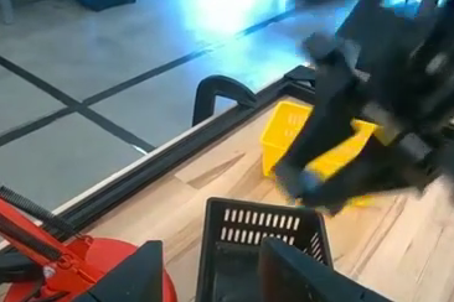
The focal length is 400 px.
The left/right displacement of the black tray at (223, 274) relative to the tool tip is 3 cm right.
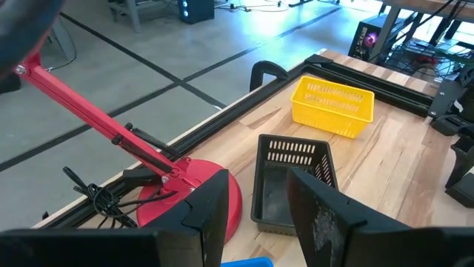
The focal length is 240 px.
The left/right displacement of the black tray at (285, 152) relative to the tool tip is 7 cm right.
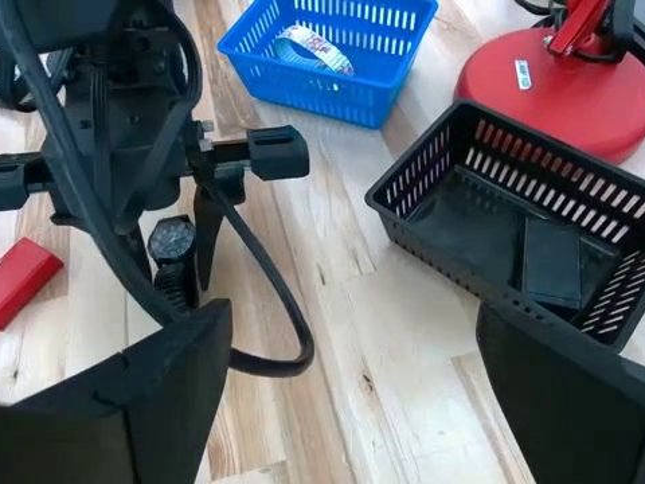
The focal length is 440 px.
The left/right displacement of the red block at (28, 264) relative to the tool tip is 22 cm left.
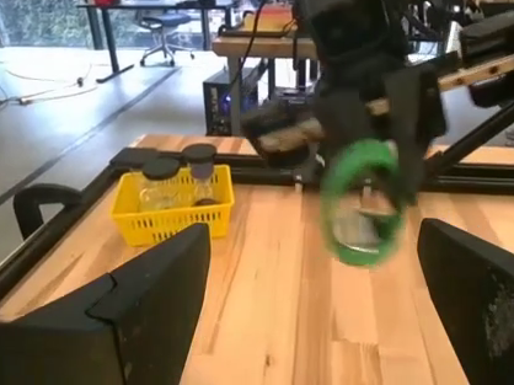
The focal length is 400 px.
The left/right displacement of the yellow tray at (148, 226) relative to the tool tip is 18 cm left.
